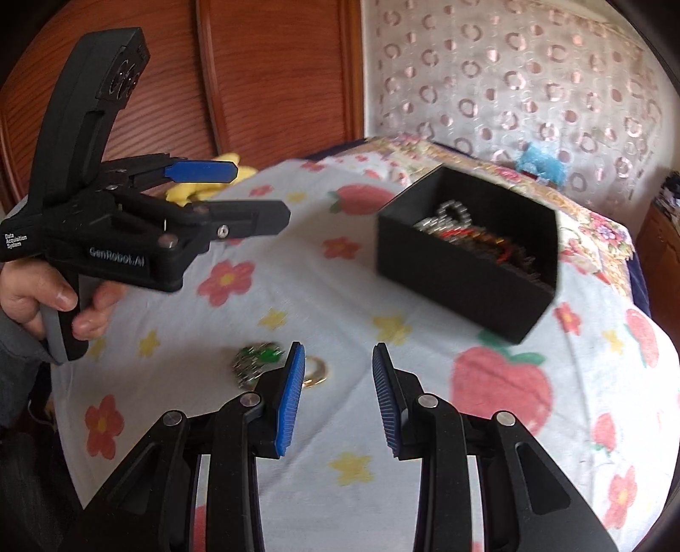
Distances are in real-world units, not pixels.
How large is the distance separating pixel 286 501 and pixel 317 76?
126.4cm

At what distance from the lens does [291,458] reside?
117 mm

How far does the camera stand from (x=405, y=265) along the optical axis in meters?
0.179

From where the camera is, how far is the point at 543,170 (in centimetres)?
124.9

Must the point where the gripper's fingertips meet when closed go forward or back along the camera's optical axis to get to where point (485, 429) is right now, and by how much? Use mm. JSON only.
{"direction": "back", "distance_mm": 64}

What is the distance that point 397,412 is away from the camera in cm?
7.4

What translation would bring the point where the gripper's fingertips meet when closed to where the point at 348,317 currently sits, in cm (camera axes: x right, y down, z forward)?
(0.5, -1.5, 5.1)

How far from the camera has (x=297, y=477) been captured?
10.9cm

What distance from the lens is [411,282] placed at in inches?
7.33

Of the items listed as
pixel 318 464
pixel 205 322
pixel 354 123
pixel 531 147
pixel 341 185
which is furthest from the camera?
pixel 531 147

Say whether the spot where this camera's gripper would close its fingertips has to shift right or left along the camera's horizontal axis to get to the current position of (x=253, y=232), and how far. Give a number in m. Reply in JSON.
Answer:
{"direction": "left", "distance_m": 0.041}

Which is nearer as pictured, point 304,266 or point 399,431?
point 399,431

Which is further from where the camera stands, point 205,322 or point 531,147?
point 531,147

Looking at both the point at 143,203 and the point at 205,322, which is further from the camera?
the point at 205,322

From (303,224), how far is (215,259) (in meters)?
0.096

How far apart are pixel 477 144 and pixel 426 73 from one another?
2.188 feet

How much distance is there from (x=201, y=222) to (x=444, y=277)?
143 mm

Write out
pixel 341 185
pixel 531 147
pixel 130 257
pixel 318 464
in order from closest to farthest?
pixel 130 257
pixel 318 464
pixel 341 185
pixel 531 147

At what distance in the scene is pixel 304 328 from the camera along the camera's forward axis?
17.6 cm

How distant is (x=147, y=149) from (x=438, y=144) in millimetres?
1360

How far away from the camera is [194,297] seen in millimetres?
202

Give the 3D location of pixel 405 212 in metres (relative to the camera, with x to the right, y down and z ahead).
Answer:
(0.053, -0.059, 0.201)

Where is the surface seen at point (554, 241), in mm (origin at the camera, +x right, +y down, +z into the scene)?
(167, -35, 149)

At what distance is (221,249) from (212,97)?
713 millimetres

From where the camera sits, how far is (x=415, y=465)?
110 millimetres

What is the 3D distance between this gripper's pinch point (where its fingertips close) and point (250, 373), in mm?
64

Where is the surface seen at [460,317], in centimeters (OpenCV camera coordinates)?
(8.7, 2.2, 17.3)
